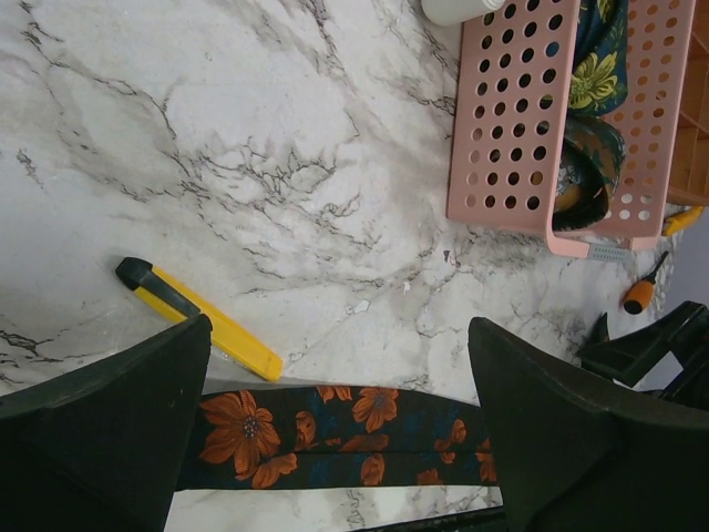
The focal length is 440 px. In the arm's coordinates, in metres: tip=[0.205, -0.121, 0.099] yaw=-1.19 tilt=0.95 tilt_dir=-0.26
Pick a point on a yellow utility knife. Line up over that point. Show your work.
Yellow utility knife: at (156, 287)
Where the gripper would land: (227, 287)
Error right in the image ~ -0.037 m
Error up in the image ~ 0.006 m
Image right, in the arm's axes = (cos(yaw), sin(yaw)) = (cos(-1.19), sin(-1.19)) = (0.372, -0.928)
Image up, in the arm's axes = (-sin(yaw), cos(yaw)) = (0.928, 0.372)
Move = error right * image right + error up * image up = -0.037 * (0.372, -0.928) + 0.006 * (0.928, 0.372) = (-0.008, 0.037) m
Target = tip + move = (0.205, -0.121) + (-0.008, 0.037) = (0.197, -0.084) m
Distance to move = sqrt((-0.008)**2 + 0.037**2) = 0.038 m
Lined up to begin with (within 0.02 m)? 0.038 >= 0.02, so no
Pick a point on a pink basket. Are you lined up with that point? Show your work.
Pink basket: at (505, 157)
Where the gripper would land: (227, 287)
Error right in the image ~ 0.166 m
Error up in the image ~ 0.070 m
Image right, in the arm's axes = (cos(yaw), sin(yaw)) = (cos(-1.19), sin(-1.19)) = (0.372, -0.928)
Image up, in the arm's axes = (-sin(yaw), cos(yaw)) = (0.928, 0.372)
Move = error right * image right + error up * image up = 0.166 * (0.372, -0.928) + 0.070 * (0.928, 0.372) = (0.127, -0.128) m
Target = tip + move = (0.205, -0.121) + (0.127, -0.128) = (0.332, -0.249) m
Distance to move = sqrt(0.127**2 + (-0.128)**2) = 0.180 m
Lined up (within 0.02 m)? 0.180 >= 0.02, so no
